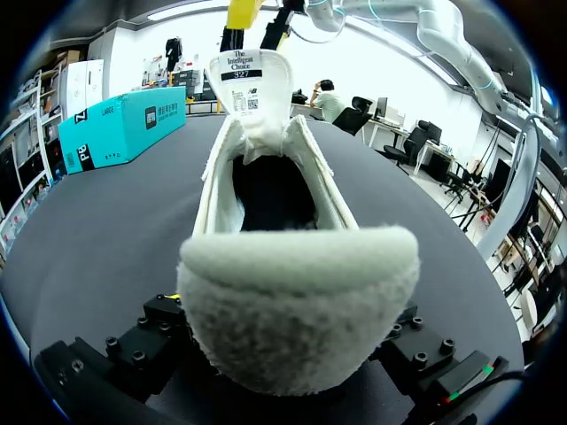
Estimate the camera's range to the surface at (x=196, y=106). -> 245.6 centimetres
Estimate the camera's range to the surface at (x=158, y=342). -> 4.3 centimetres
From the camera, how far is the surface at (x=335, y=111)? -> 199.1 centimetres
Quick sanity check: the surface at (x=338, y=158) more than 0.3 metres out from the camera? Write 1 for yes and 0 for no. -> 1
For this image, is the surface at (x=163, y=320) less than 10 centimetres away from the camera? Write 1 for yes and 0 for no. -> 1
